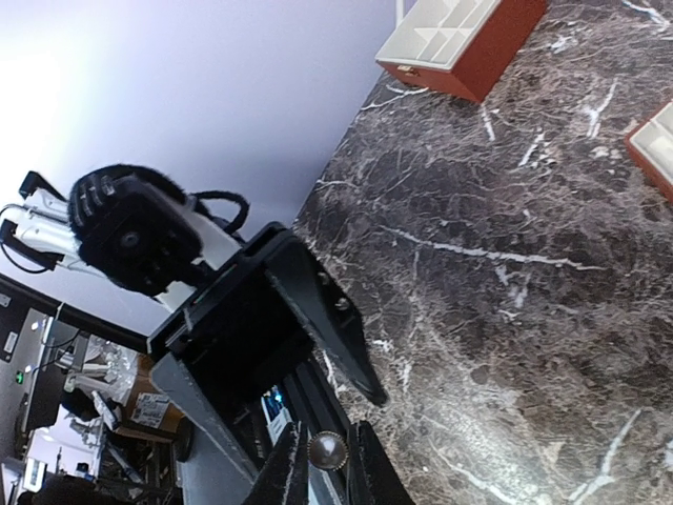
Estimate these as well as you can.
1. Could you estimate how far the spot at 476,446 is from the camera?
22.1 cm
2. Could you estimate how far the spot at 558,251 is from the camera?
23.0 cm
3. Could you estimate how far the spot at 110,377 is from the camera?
77.2 cm
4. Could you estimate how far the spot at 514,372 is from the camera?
22.4 cm
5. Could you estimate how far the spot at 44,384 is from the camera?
70.9 cm
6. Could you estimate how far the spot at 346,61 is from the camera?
65.3 cm
